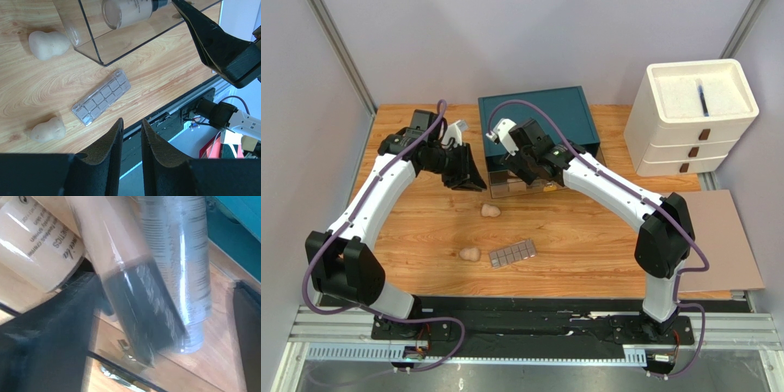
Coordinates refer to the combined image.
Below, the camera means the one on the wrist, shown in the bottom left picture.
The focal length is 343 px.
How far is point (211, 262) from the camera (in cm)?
35.9
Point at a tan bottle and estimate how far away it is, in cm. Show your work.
Position in the image: (27, 237)
Opposite edges: (6, 266), (51, 213)
Span in pixels = √((51 - 6)² + (266 - 213)²) = 70 px
True span ≈ 3.4 cm
Depth = focal length · true span / span in pixels = 343 · 3.4 / 70 = 16.7 cm
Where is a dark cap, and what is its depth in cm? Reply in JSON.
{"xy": [143, 305], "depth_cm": 15.2}
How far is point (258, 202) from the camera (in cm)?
17.6
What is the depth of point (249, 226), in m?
0.172
